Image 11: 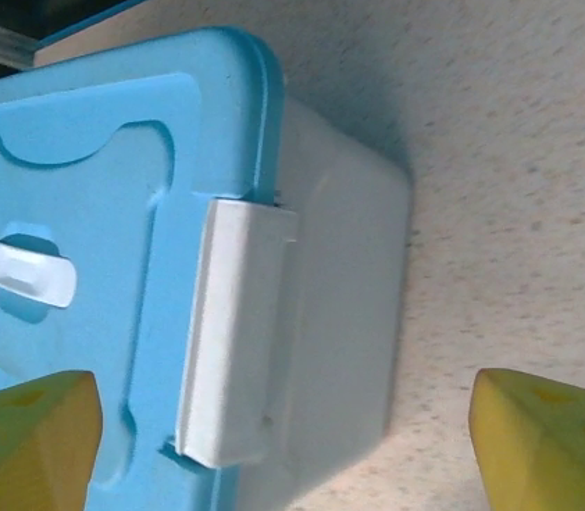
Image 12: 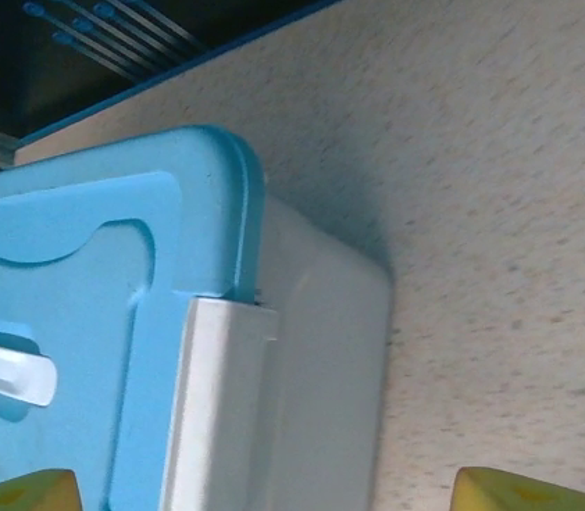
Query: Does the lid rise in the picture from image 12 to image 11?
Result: yes
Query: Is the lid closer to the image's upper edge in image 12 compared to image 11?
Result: no
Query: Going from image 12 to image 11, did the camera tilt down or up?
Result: down
